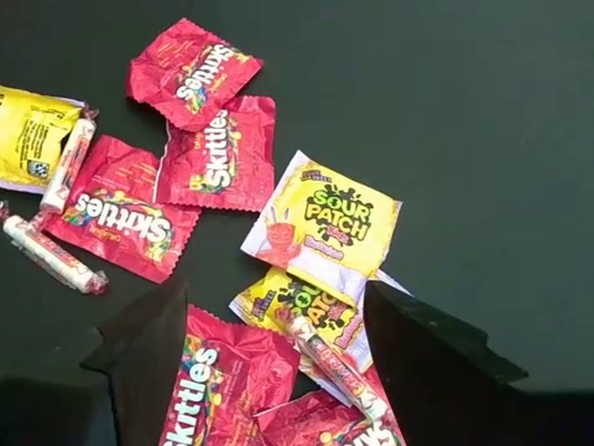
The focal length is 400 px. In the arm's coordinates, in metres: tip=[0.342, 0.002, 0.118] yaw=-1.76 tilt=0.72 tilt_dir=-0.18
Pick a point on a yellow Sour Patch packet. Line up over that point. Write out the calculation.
Yellow Sour Patch packet: at (321, 233)
Going straight down, the gripper lands at: (265, 334)
Gap right in the picture ≈ 0.032 m
Gap up in the picture ≈ 0.055 m
Picture right, in the arm's axes = (cos(yaw), sin(yaw)) = (cos(-1.76), sin(-1.76)) = (-0.188, -0.982)
Picture up, in the arm's axes = (-sin(yaw), cos(yaw)) = (0.982, -0.188)
Move = gap right · picture right + gap up · picture up = 0.032 · (-0.188, -0.982) + 0.055 · (0.982, -0.188) = (0.048, -0.042) m
Target = tip + move = (0.342, 0.002) + (0.048, -0.042) = (0.390, -0.040) m
Length of the move = √(0.048² + (-0.042)²) = 0.064 m
Already lined up (within 0.02 m)? 0.064 ≥ 0.02, so no
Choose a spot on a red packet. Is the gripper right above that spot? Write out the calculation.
Red packet: at (192, 69)
Going straight down, the gripper lands at: (265, 334)
Gap right in the picture ≈ -0.048 m
Gap up in the picture ≈ 0.169 m
Picture right, in the arm's axes = (cos(yaw), sin(yaw)) = (cos(-1.76), sin(-1.76)) = (-0.188, -0.982)
Picture up, in the arm's axes = (-sin(yaw), cos(yaw)) = (0.982, -0.188)
Move = gap right · picture right + gap up · picture up = -0.048 · (-0.188, -0.982) + 0.169 · (0.982, -0.188) = (0.175, 0.015) m
Target = tip + move = (0.342, 0.002) + (0.175, 0.015) = (0.517, 0.017) m
Length of the move = √(0.175² + 0.015²) = 0.176 m
Lined up (within 0.02 m)? 0.176 ≥ 0.02, so no
